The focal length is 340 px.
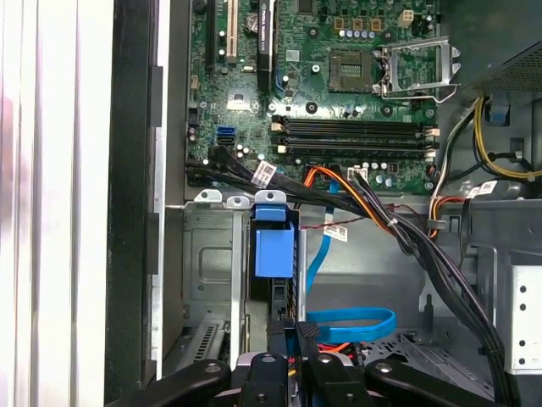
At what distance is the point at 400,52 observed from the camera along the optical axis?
33.4 centimetres

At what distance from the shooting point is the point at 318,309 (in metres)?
0.35

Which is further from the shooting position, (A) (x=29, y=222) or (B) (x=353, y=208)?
(A) (x=29, y=222)

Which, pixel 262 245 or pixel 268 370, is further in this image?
pixel 262 245

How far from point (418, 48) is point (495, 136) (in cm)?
12.3

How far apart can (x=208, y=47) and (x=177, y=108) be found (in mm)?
85

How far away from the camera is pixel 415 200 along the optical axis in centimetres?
34.0

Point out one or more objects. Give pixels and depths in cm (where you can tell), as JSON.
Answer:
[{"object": "motherboard", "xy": [340, 85], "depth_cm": 33.1}, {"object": "blue flat cable", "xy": [354, 334]}]

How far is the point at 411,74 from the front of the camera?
1.094ft

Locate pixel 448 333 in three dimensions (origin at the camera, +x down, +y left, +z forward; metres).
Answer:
(0.118, -0.168, 0.313)

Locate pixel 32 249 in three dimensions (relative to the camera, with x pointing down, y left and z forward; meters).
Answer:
(0.042, 0.242, 0.339)

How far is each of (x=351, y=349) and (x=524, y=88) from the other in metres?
0.28

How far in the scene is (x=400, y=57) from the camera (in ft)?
1.09

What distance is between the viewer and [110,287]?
167 millimetres

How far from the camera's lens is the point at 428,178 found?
1.095 feet

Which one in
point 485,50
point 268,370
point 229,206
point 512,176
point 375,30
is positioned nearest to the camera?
point 268,370

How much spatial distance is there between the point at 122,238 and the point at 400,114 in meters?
0.28

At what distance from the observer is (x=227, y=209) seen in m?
0.19
